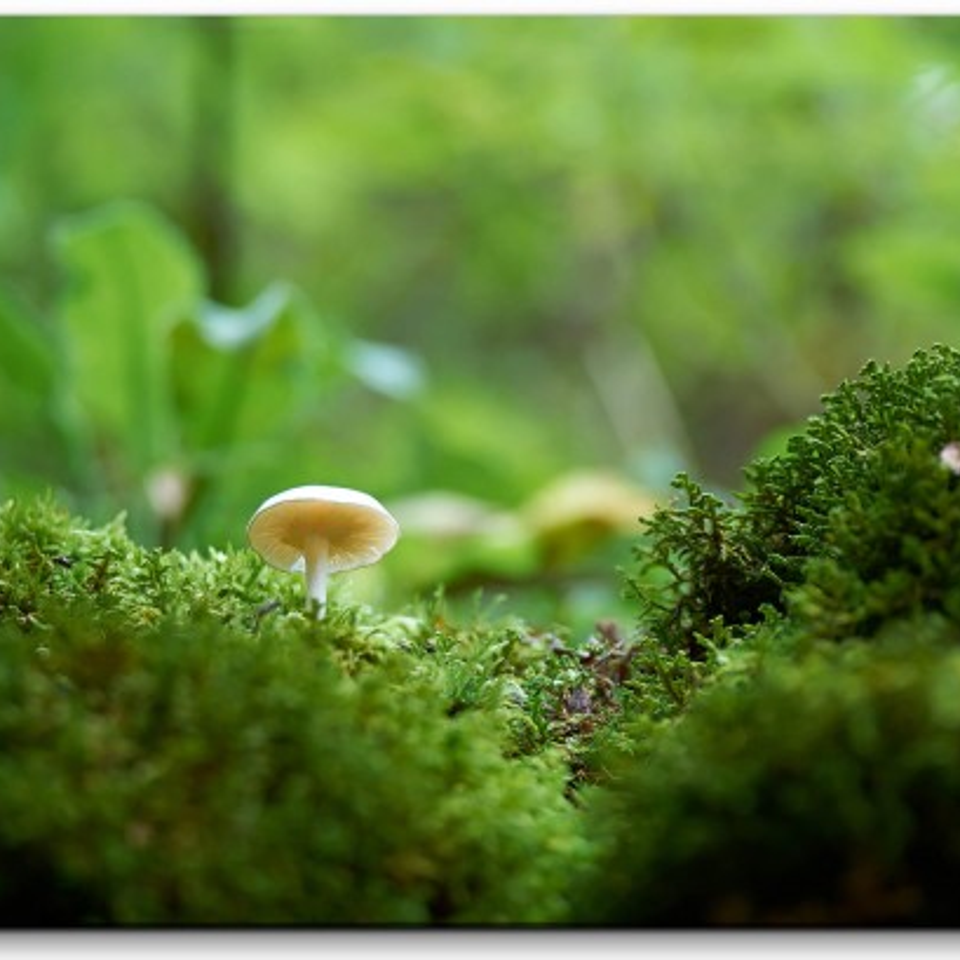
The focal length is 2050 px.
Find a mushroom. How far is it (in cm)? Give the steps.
Location: (320, 533)
Endpoints: (247, 538), (395, 531)
Apparent span = √((395 - 247)² + (538 - 531)²) = 148 px
Actual span ≈ 2.2 cm
Distance from the camera = focal length × actual span / apparent span = 2050 × 2.2 / 148 = 30.5 cm
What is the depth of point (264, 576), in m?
0.319
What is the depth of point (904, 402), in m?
0.294
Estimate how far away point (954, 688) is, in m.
0.226
